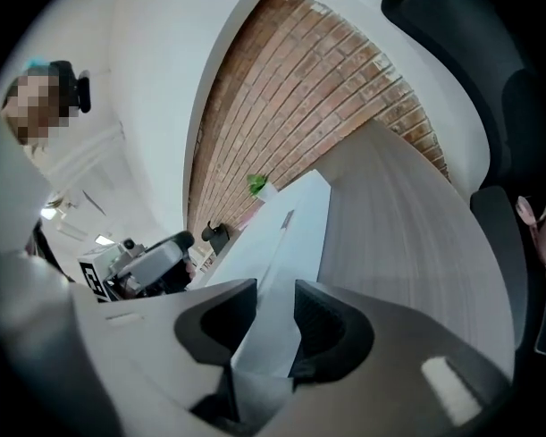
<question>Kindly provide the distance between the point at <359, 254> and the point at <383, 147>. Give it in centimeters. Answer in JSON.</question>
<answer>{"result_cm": 23.8}</answer>
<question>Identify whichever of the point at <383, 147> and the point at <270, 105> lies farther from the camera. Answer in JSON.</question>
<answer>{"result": "point at <270, 105>"}</answer>
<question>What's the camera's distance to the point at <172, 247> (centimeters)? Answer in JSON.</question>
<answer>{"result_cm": 12.5}</answer>
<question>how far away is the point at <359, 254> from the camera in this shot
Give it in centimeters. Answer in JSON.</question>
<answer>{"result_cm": 12.5}</answer>
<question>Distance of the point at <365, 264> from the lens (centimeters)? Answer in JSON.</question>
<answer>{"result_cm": 11.2}</answer>
